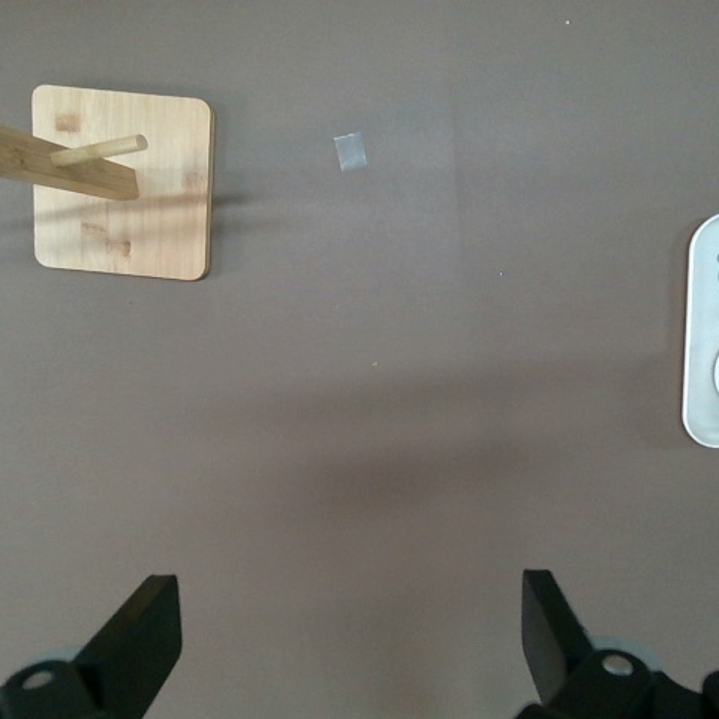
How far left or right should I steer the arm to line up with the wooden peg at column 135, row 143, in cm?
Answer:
15.3 cm to the left
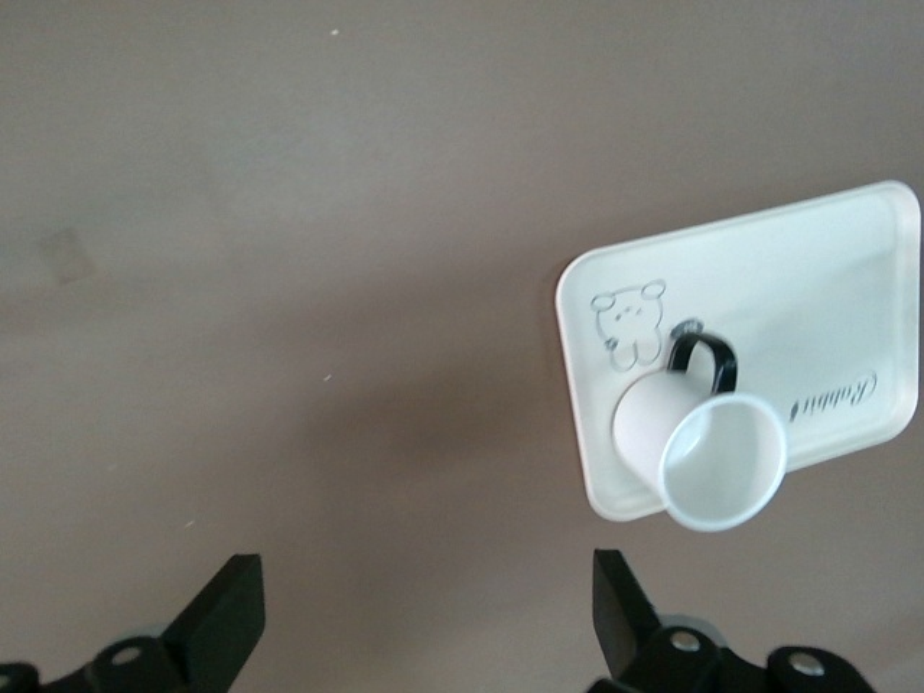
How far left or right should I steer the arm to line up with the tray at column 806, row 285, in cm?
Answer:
28.2 cm to the right
